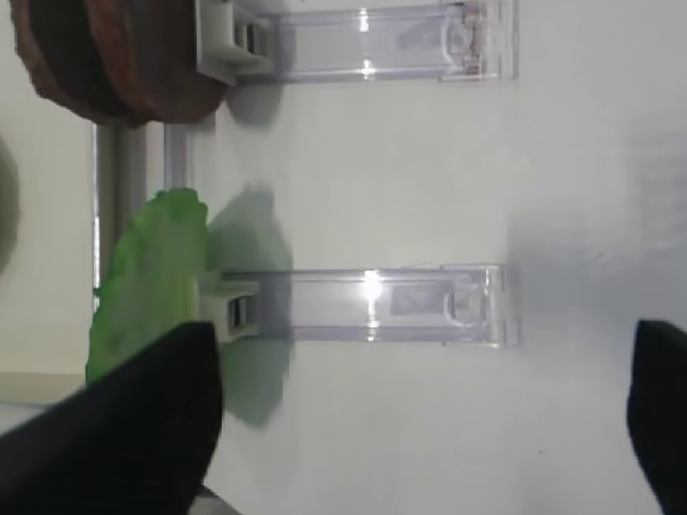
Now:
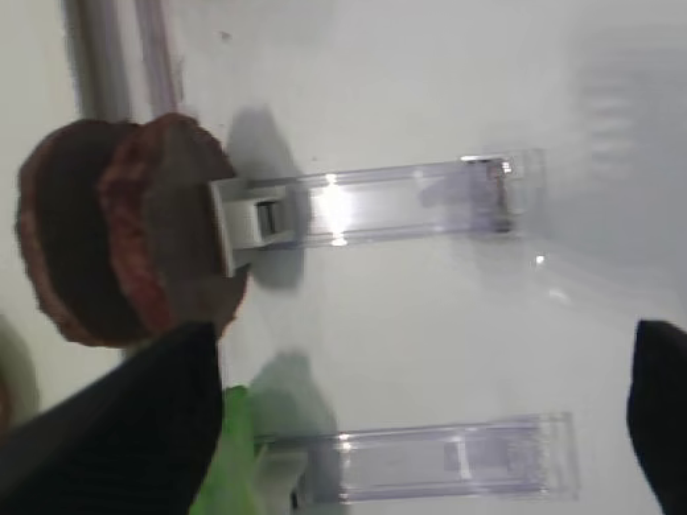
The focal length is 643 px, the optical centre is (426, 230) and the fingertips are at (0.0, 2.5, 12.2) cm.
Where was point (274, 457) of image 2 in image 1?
[226, 284]
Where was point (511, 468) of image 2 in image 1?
[457, 315]
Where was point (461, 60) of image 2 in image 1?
out of view
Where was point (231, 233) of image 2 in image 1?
[205, 28]
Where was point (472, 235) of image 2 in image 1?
[443, 80]
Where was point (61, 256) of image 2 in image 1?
[44, 4]
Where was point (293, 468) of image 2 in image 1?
[243, 289]
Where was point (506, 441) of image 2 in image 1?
[454, 286]
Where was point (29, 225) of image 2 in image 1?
out of view
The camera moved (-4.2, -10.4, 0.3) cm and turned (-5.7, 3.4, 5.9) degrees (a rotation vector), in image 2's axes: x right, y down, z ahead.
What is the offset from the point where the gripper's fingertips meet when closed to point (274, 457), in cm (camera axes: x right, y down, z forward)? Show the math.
Same point in image 1: (226, 284)
Lens distortion: small
Corrected for the turn = (226, 284) rotated by (5.7, -3.4, -5.9) degrees = (188, 243)
Shift in y = 243 - 457 = -214 px
Pixels from centre = 243 - 230 = 13 px
Depth = (focal length × move down - pixels from centre × move ahead) / shift = (643 × (-10.4) - 13 × 0.3) / (-214) = (-6687.2 - 3.9) / (-214) = -6691.1 / (-214) = 31.3 cm
Right of the camera = (x - centre x) × depth / focal length = (274 - 426) × 31.3 / 643 = -7.4 cm
Down from the camera = (y - centre y) × depth / focal length = (457 - 230) × 31.3 / 643 = 11.0 cm
Offset = (right, down, depth) - fingertips = (-7.4, 11.0, 31.3) - (0.0, 2.5, 12.2) = (-7.4, 8.5, 19.1) cm
Between the fingers? no
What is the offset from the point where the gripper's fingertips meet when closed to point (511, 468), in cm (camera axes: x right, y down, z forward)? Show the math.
Same point in image 1: (457, 315)
Lens distortion: small
Corrected for the turn = (457, 315) rotated by (5.7, -3.4, -5.9) degrees = (424, 249)
Shift in y = 249 - 468 = -219 px
Pixels from centre = 249 - 230 = 19 px
Depth = (focal length × move down - pixels from centre × move ahead) / shift = (643 × (-10.4) - 19 × 0.3) / (-219) = (-6687.2 - 5.7) / (-219) = -6692.9 / (-219) = 30.6 cm
Right of the camera = (x - centre x) × depth / focal length = (511 - 426) × 30.6 / 643 = 4.0 cm
Down from the camera = (y - centre y) × depth / focal length = (468 - 230) × 30.6 / 643 = 11.3 cm
Offset = (right, down, depth) - fingertips = (4.0, 11.3, 30.6) - (0.0, 2.5, 12.2) = (4.0, 8.8, 18.4) cm
Between the fingers? no
